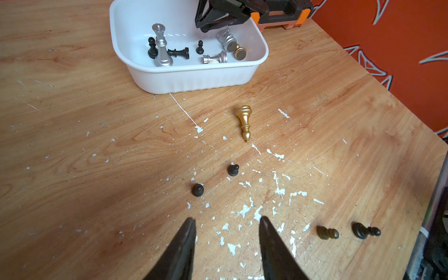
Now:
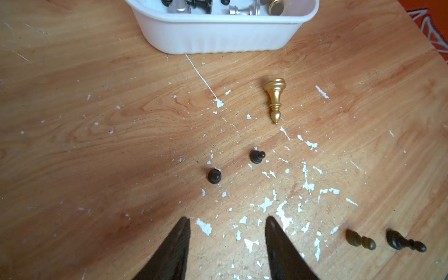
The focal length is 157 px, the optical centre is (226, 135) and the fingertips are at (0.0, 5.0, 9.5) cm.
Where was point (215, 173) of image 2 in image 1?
[197, 186]
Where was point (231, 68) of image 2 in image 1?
[208, 101]
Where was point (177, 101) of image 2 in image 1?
[163, 131]
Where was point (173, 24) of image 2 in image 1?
[158, 73]
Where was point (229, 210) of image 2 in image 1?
[213, 219]
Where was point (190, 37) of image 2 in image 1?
[172, 81]
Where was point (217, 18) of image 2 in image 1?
[193, 67]
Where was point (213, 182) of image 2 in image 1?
[197, 196]
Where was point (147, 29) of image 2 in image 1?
[137, 77]
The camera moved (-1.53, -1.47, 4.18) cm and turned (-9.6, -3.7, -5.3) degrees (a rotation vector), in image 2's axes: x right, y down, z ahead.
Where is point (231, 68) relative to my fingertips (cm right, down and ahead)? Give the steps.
Match in image 1: (208, 101)
Lens distortion: small
With the camera's turn undone = (208, 101) rotated by (9.6, 3.7, 5.3) degrees = (222, 71)
Shift in x = 222 − 231 = -9 px, too small to triangulate
Depth ≈ 23.1 cm
Right of the camera ≈ 0.7 cm
Down from the camera ≈ -9.2 cm
From the fingertips = (right, down, depth) − fingertips = (0.7, -9.2, 23.1) − (0.0, 5.0, 9.5) = (0.7, -14.2, 13.6) cm
Between the fingers? no
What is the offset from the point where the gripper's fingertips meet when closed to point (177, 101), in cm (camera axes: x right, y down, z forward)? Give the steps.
Match in image 1: (163, 131)
Lens distortion: small
With the camera's turn undone = (163, 131) rotated by (9.6, 3.7, 5.3) degrees = (175, 99)
Shift in x = 175 − 177 = -2 px, too small to triangulate
Depth ≈ 20.0 cm
Right of the camera ≈ -6.3 cm
Down from the camera ≈ -4.0 cm
From the fingertips = (right, down, depth) − fingertips = (-6.3, -4.0, 20.0) − (0.0, 5.0, 9.5) = (-6.3, -9.0, 10.5) cm
Between the fingers? no
